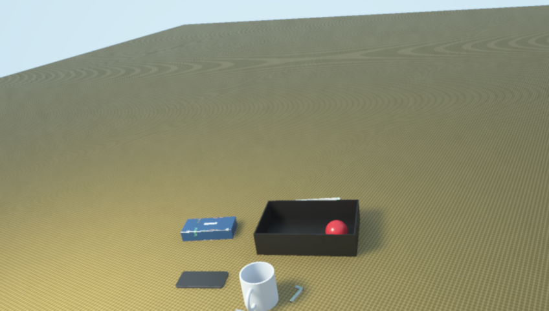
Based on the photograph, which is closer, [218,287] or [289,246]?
[218,287]

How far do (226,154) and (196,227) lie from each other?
0.68 m

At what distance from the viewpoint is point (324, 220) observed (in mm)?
1540

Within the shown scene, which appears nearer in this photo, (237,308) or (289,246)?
(237,308)

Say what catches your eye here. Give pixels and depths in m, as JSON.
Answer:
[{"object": "mug", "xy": [259, 291], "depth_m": 1.167}, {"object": "box", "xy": [209, 229], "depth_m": 1.525}, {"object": "phone", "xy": [202, 279], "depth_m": 1.333}]

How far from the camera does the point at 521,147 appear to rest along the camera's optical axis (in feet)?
6.04

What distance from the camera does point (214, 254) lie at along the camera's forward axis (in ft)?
4.76

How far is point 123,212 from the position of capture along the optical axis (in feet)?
5.88

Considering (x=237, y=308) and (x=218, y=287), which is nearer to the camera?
(x=237, y=308)

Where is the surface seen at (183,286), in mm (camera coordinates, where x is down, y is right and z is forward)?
(368, -257, 1318)

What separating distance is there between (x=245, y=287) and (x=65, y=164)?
155.1 centimetres

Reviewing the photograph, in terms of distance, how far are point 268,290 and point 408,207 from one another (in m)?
0.61

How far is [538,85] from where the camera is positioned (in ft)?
8.13

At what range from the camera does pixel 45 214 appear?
1865 mm

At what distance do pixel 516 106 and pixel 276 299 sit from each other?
5.465ft

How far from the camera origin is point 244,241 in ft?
4.91

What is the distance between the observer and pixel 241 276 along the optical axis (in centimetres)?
121.2

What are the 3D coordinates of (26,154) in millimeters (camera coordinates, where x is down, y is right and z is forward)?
(-5, -1359, 2562)
